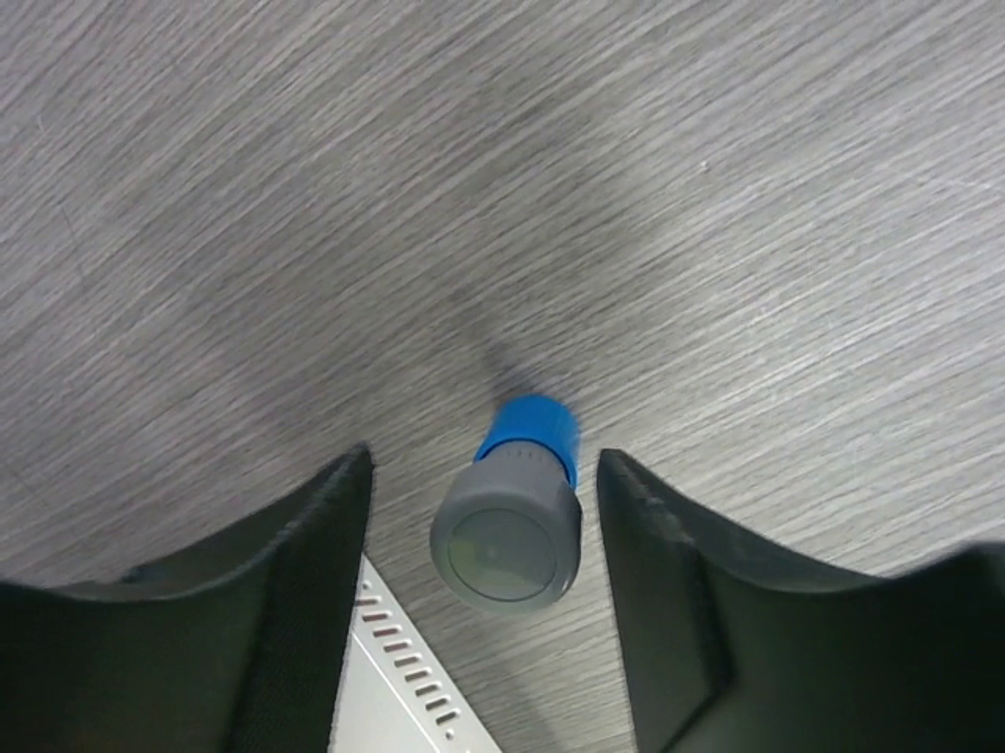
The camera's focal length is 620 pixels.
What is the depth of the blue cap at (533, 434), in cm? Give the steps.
Actual size ≈ 2.5 cm
Endpoints: (494, 423), (578, 448)
Size in the image = sqrt((578 - 494)^2 + (448 - 423)^2) = 88 px
Depth = focal length * actual size / size in the image = 620 * 2.5 / 88 = 17.6 cm
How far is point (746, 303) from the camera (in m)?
0.17
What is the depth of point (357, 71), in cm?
16.7
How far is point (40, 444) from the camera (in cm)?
22.5
